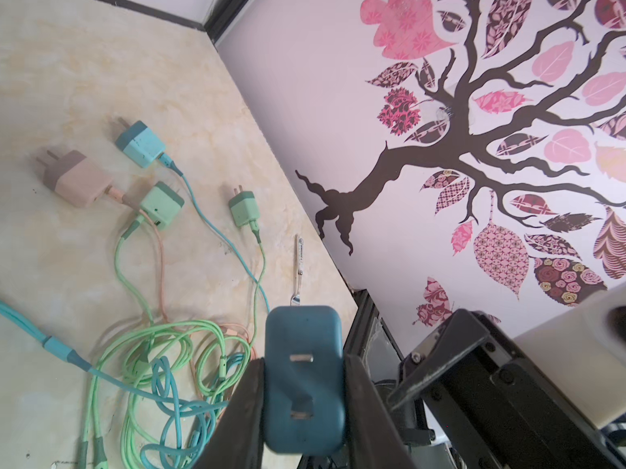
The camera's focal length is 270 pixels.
The surface at (150, 65) has a depth from the camera of 0.424 m.
For the surface at (464, 459) versus the surface at (69, 231), closer to the camera is the surface at (464, 459).
By my estimate, the surface at (224, 102) is 0.546 m from the camera.
